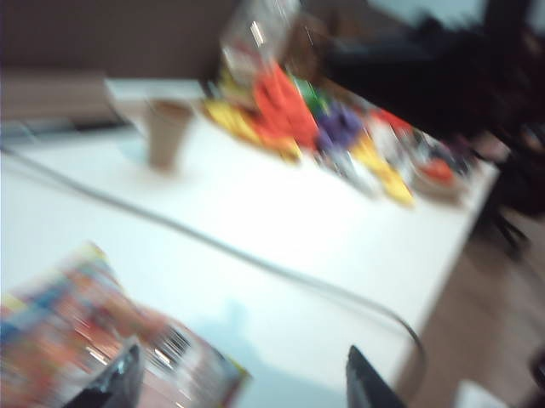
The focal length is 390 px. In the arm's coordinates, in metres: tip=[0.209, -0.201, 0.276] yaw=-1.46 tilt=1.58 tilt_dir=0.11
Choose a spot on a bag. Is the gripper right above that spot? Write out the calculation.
Bag: at (77, 323)
Going straight down, the gripper lands: below the picture
Gap right in the picture ≈ -0.084 m
Gap up in the picture ≈ 0.119 m
Picture right, in the arm's axes = (cos(yaw), sin(yaw)) = (cos(-1.46), sin(-1.46)) = (0.111, -0.994)
Picture up, in the arm's axes = (-sin(yaw), cos(yaw)) = (0.994, 0.111)
Move = gap right * picture right + gap up * picture up = -0.084 * (0.111, -0.994) + 0.119 * (0.994, 0.111) = (0.109, 0.097) m
New position = tip + move = (0.209, -0.201) + (0.109, 0.097) = (0.318, -0.104) m
Length of the move = sqrt(0.109^2 + 0.097^2) = 0.146 m
Lined up (within 0.02 m)? 0.146 >= 0.02, so no
